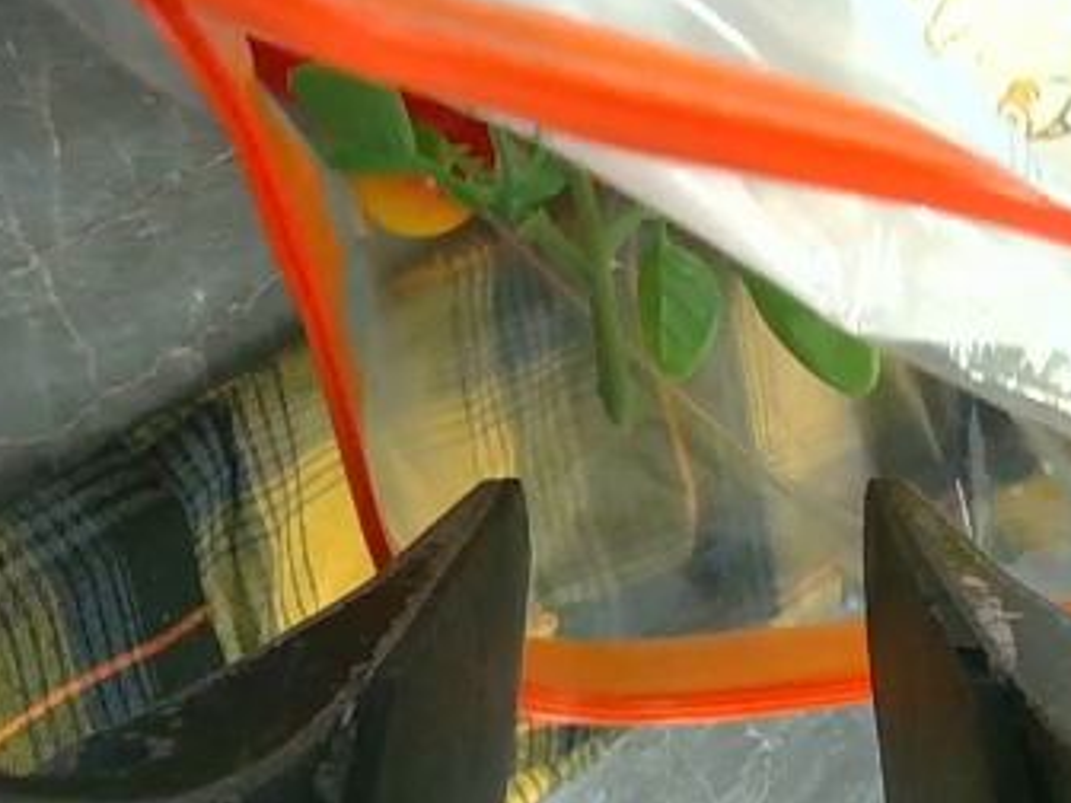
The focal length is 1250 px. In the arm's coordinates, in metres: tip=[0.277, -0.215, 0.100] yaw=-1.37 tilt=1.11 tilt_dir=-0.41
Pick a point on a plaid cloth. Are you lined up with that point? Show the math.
Plaid cloth: pixel (205, 536)
Where the gripper would land if lowered vertically: (313, 447)
Error right in the image ~ -0.020 m
Error up in the image ~ -0.011 m
Image right, in the arm's axes = (cos(yaw), sin(yaw)) = (cos(-1.37), sin(-1.37)) = (0.199, -0.980)
Image up, in the arm's axes = (-sin(yaw), cos(yaw)) = (0.980, 0.199)
Move = error right * image right + error up * image up = -0.020 * (0.199, -0.980) + (-0.011) * (0.980, 0.199) = (-0.015, 0.017) m
Target = tip + move = (0.277, -0.215) + (-0.015, 0.017) = (0.262, -0.198) m
Distance to move = sqrt((-0.015)**2 + 0.017**2) = 0.023 m
Lined up (within 0.02 m)? 0.023 >= 0.02, so no
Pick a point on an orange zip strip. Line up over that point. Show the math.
Orange zip strip: pixel (597, 84)
Where the gripper would land if lowered vertically: (313, 447)
Error right in the image ~ -0.045 m (measured in the arm's xy plane; from this camera angle, the point appears right of the landing spot)
Error up in the image ~ 0.042 m
Image right, in the arm's axes = (cos(yaw), sin(yaw)) = (cos(-1.37), sin(-1.37)) = (0.199, -0.980)
Image up, in the arm's axes = (-sin(yaw), cos(yaw)) = (0.980, 0.199)
Move = error right * image right + error up * image up = -0.045 * (0.199, -0.980) + 0.042 * (0.980, 0.199) = (0.032, 0.052) m
Target = tip + move = (0.277, -0.215) + (0.032, 0.052) = (0.309, -0.163) m
Distance to move = sqrt(0.032**2 + 0.052**2) = 0.061 m
Lined up before moving (within 0.02 m)? 0.061 >= 0.02, so no
